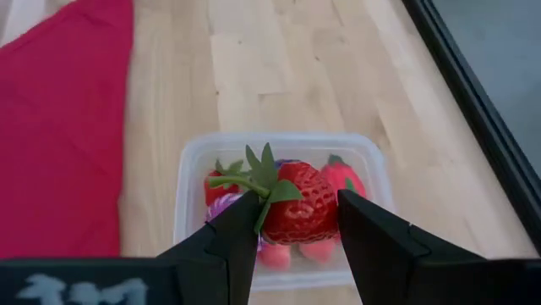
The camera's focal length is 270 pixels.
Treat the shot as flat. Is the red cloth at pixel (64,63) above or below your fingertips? above
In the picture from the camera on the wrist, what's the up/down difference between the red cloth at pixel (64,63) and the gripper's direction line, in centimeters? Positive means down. -4.5
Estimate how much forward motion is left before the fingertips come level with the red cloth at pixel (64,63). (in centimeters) 22.2
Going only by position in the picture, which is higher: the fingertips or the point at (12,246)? the fingertips
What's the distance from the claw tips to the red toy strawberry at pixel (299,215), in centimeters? 1.8
